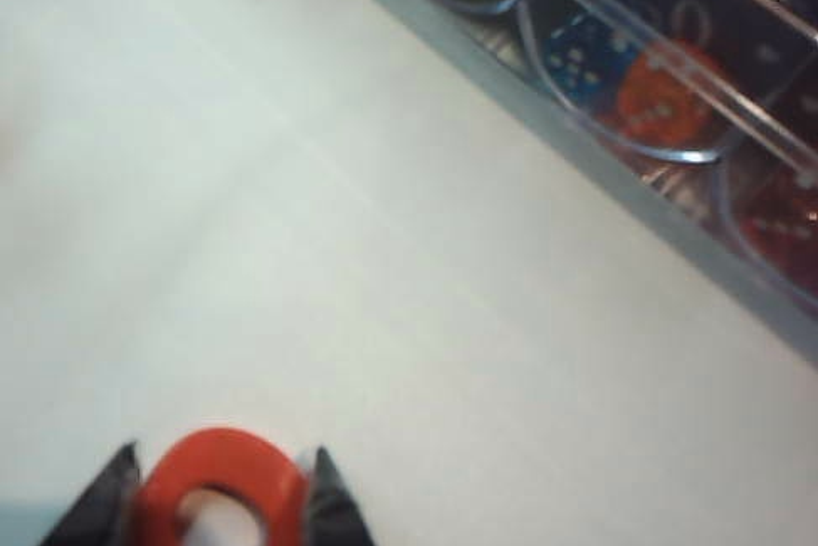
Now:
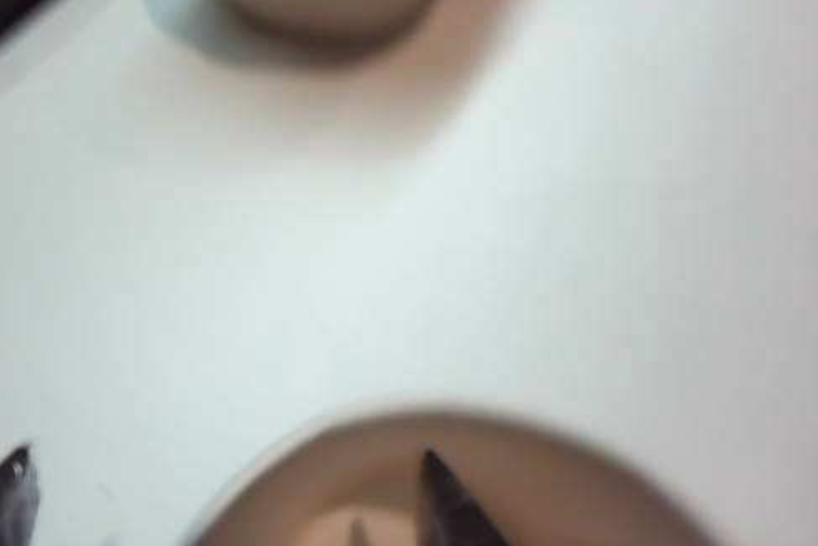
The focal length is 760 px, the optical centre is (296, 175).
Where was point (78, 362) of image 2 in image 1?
out of view
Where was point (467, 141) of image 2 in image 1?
out of view
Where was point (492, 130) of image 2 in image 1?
out of view
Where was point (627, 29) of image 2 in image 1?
out of view
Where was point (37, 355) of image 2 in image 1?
out of view
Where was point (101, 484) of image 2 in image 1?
out of view
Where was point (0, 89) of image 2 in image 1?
out of view
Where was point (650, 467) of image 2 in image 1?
out of view
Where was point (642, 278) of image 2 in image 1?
out of view
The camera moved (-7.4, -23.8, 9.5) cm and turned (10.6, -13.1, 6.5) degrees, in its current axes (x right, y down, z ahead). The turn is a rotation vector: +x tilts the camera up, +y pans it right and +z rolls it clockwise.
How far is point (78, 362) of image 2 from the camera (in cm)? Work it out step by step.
Match in image 1: out of view, so can't triangulate
Estimated depth ~ 21.6 cm
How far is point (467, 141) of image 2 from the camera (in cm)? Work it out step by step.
Match in image 1: out of view, so can't triangulate
Estimated depth ~ 23.2 cm
